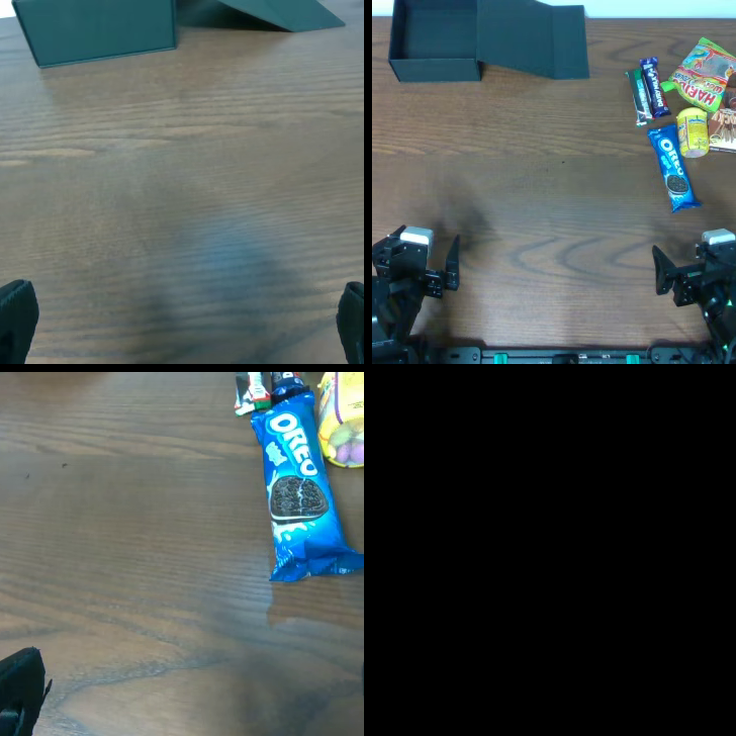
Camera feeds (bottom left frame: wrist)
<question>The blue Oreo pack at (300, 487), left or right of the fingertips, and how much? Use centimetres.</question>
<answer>6.6 cm right</answer>
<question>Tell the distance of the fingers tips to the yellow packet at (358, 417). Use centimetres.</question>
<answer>22.3 cm</answer>
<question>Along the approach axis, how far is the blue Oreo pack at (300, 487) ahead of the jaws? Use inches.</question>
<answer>5.5 in</answer>
